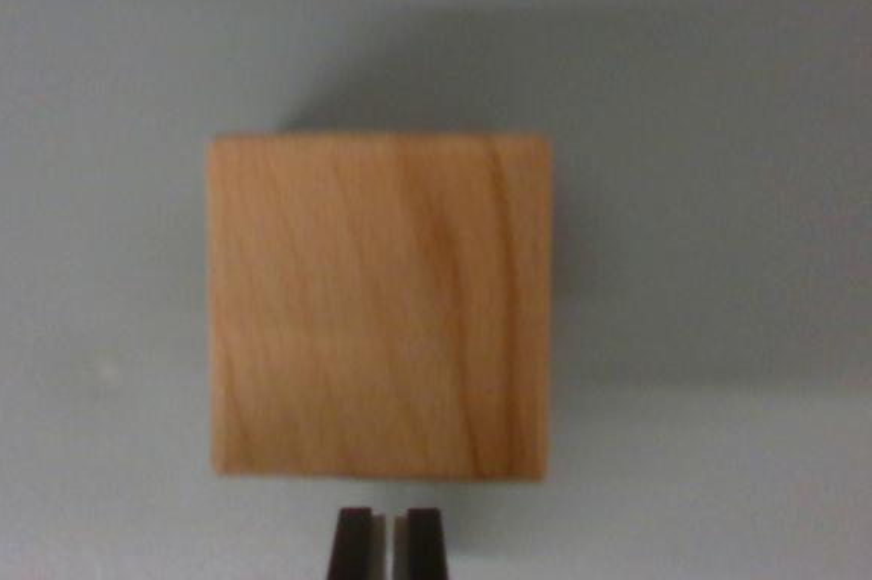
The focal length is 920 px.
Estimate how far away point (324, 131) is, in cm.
15.9
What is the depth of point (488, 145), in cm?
11.6
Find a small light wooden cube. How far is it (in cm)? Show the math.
Position in the image: (380, 261)
Endpoints: (377, 475), (380, 133)
Apparent size = sqrt((380 - 377)^2 + (475 - 133)^2) = 342 px
Real size: about 4.4 cm
Distance from the camera = focal length * real size / apparent size = 920 * 4.4 / 342 = 11.8 cm
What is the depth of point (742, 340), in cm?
16.0
